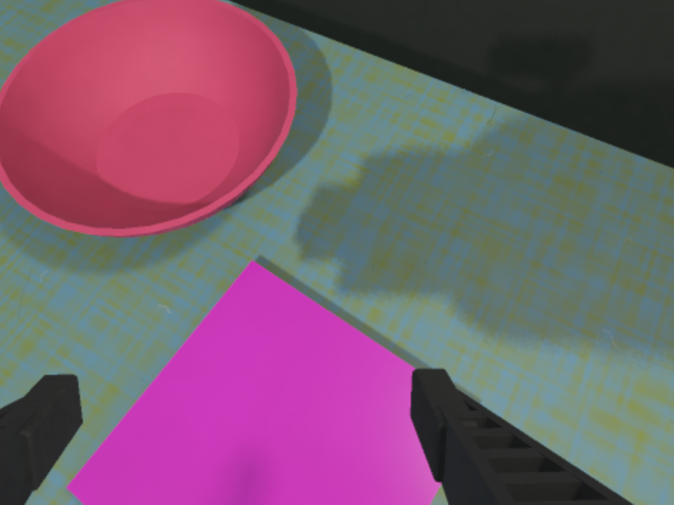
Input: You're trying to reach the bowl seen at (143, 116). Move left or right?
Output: left
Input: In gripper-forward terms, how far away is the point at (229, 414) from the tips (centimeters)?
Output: approx. 8.3 cm
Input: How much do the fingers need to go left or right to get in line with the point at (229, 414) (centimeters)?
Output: 1.6 cm left
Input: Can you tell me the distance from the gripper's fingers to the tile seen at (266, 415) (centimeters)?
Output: approx. 10.0 cm
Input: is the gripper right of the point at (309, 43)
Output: no
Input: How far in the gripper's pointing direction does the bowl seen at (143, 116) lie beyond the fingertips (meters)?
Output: approx. 0.184 m
